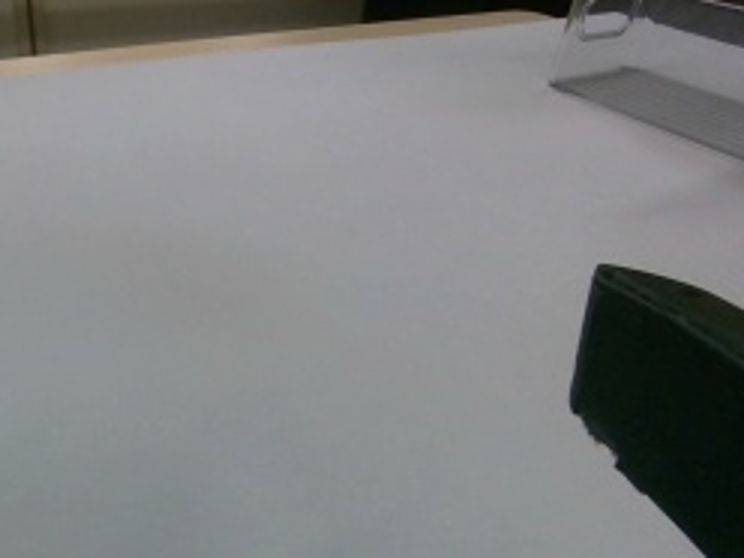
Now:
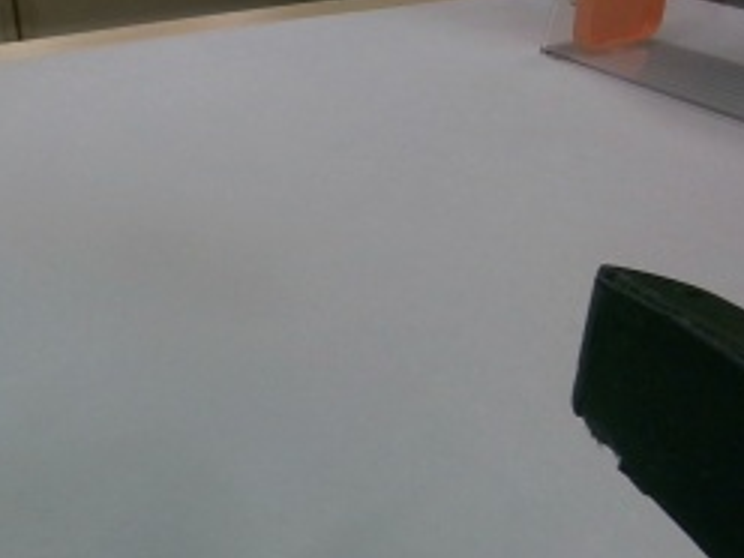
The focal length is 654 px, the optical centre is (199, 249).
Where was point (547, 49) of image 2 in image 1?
[554, 82]
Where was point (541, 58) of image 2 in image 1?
[549, 91]
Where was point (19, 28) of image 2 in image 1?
[34, 43]
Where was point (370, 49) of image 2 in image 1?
[378, 76]
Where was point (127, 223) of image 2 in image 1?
[129, 240]
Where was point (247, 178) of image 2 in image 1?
[250, 200]
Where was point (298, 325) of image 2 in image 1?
[294, 349]
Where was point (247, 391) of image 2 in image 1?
[240, 413]
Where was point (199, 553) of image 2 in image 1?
out of view
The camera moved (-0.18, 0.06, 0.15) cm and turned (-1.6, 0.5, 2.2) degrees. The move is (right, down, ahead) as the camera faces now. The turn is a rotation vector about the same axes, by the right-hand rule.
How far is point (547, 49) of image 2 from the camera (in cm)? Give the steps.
Match in image 1: (554, 82)
Lens distortion: small
Corrected for the turn = (554, 82) rotated by (1.6, -0.5, -2.2) degrees = (542, 50)
Shift in x = 542 - 547 = -5 px, too small to triangulate
Depth by eye ≈ 43.6 cm
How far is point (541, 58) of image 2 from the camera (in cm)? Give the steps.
Match in image 1: (549, 91)
Lens distortion: small
Corrected for the turn = (549, 91) rotated by (1.6, -0.5, -2.2) degrees = (538, 59)
Shift in x = 538 - 541 = -3 px, too small to triangulate
Depth by eye ≈ 43.1 cm
